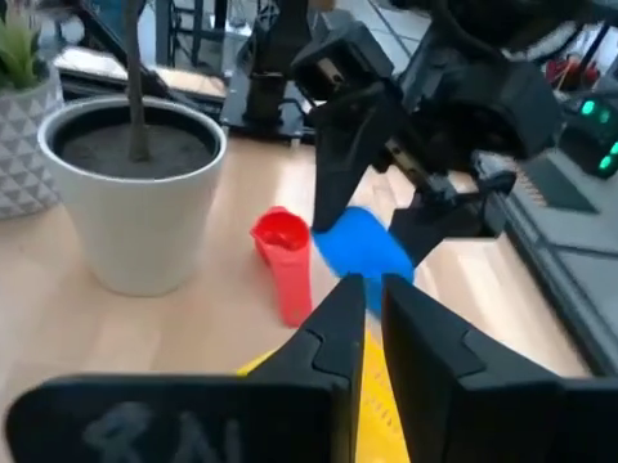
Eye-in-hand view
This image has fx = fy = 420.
To get my fingers lined up with the red cup at x=280, y=232, which way and how far do I move sideways? [cm]
left 6.8
From this vantage point, how far off is the red cup at x=280, y=232? [cm] Digits only.
45.9
